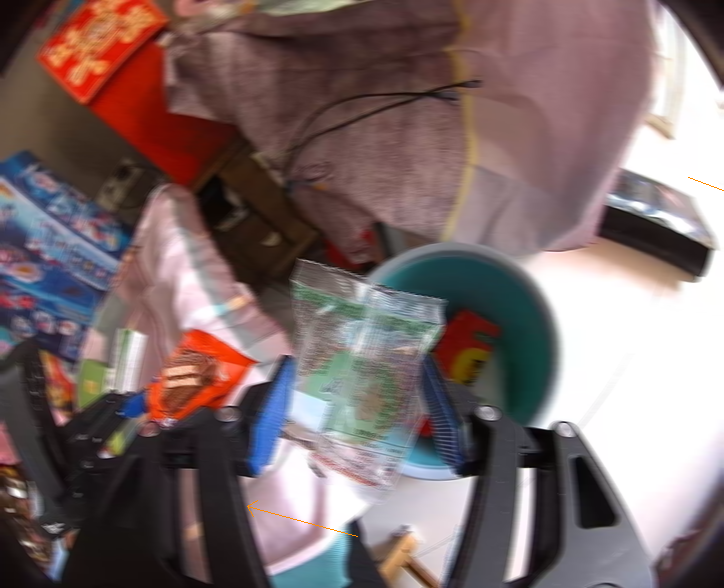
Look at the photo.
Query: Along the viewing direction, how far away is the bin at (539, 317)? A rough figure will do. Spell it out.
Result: nine inches
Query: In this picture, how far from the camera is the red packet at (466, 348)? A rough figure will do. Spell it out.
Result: fifteen inches
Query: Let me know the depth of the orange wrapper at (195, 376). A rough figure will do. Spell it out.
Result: six inches
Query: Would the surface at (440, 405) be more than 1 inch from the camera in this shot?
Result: yes
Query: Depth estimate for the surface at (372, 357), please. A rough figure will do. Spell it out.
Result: five inches
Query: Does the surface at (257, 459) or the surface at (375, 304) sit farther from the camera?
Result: the surface at (375, 304)
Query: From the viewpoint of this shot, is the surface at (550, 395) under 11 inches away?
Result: yes
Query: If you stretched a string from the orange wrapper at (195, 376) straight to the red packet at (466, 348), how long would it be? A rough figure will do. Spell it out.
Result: fourteen inches
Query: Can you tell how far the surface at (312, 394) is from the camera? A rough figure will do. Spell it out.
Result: four inches
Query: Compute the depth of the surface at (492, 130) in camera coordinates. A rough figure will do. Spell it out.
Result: eleven inches
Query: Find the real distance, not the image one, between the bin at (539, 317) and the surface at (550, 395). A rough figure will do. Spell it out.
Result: three inches
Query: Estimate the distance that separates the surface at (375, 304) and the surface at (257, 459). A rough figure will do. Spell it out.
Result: three inches
